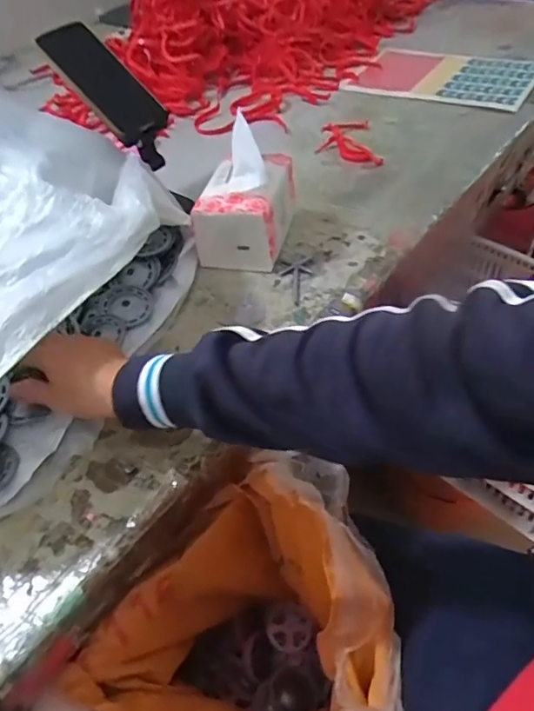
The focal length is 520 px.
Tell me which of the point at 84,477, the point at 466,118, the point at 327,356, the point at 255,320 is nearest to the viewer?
the point at 327,356

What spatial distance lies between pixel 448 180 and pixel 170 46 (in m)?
0.603

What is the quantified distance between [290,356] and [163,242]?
314mm

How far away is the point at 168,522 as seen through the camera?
44.3 cm

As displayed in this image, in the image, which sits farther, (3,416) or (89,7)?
(89,7)

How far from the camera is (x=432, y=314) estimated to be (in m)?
0.330

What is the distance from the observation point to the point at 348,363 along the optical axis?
34.9 centimetres

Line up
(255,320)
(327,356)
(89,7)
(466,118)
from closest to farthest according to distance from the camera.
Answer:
1. (327,356)
2. (255,320)
3. (466,118)
4. (89,7)

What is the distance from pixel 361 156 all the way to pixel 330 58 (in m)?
0.380

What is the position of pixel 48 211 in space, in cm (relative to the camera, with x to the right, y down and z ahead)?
(-20.0, -13.1, 47.9)

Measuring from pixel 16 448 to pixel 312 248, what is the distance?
39.8 centimetres

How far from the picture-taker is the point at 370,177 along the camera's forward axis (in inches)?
28.89

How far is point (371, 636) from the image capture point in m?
0.486

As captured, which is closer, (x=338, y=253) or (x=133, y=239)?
(x=133, y=239)

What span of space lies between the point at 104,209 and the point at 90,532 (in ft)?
0.922

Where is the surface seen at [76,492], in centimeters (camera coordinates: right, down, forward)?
(-16.3, 11.7, 44.8)

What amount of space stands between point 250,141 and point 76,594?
0.464 metres

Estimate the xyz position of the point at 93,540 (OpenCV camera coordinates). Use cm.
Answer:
(-13.8, 14.7, 41.8)

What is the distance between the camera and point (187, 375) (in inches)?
15.53

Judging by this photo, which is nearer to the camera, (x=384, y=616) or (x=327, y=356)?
(x=327, y=356)

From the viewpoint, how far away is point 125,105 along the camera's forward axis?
626 millimetres

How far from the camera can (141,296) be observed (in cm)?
58.7

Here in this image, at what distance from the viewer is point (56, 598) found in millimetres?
387
